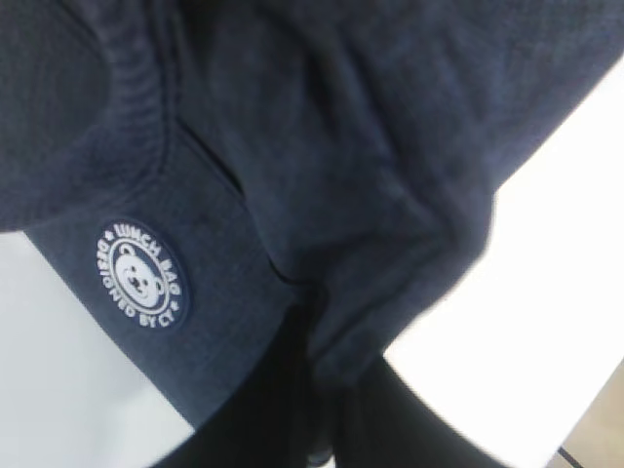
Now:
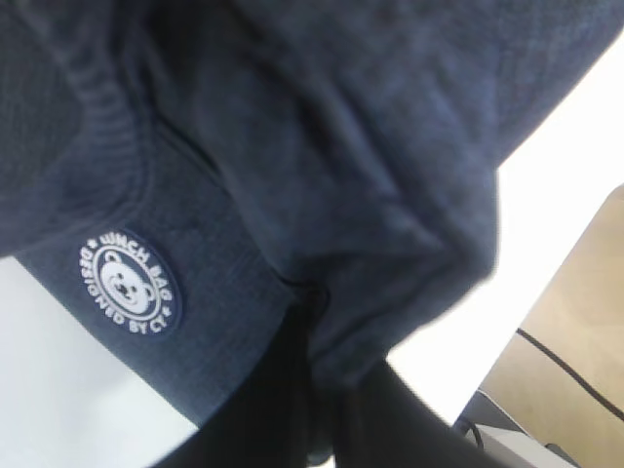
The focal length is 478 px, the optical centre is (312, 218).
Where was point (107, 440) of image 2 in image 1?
out of view
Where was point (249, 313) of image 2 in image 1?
moved
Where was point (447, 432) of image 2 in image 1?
on the gripper
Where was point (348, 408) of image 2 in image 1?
on the gripper
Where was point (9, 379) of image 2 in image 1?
[24, 442]
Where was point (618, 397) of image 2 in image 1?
out of view
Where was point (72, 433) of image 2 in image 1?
out of view
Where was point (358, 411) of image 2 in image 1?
on the gripper
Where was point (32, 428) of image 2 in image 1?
out of view
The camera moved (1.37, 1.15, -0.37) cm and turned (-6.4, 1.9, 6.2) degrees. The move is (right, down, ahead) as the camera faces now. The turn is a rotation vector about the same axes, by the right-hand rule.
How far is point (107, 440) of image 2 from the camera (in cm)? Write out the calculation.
Same point in image 1: out of view, so can't triangulate
Depth ≈ 18.8 cm
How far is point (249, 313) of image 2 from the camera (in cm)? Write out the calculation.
Same point in image 1: it moved, so can't triangulate
Depth ≈ 11.9 cm
